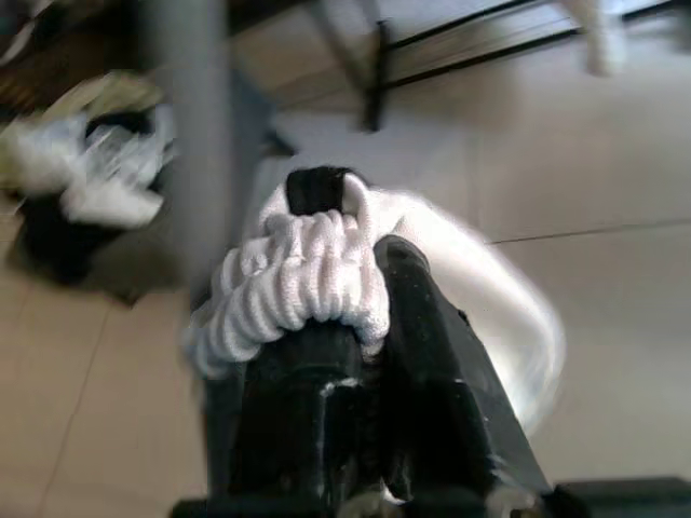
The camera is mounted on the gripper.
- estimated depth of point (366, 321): 6.3 centimeters
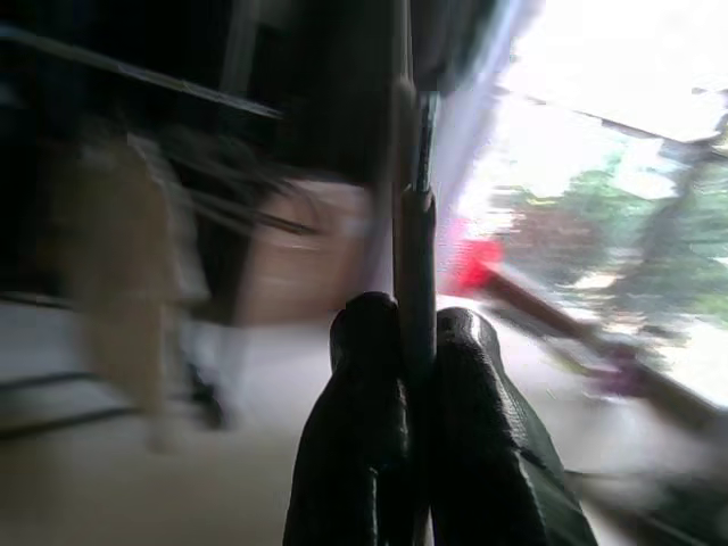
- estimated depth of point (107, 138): 82.7 centimeters
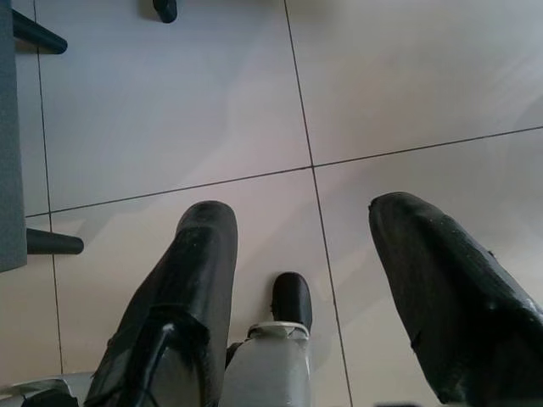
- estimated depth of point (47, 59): 79.6 centimeters
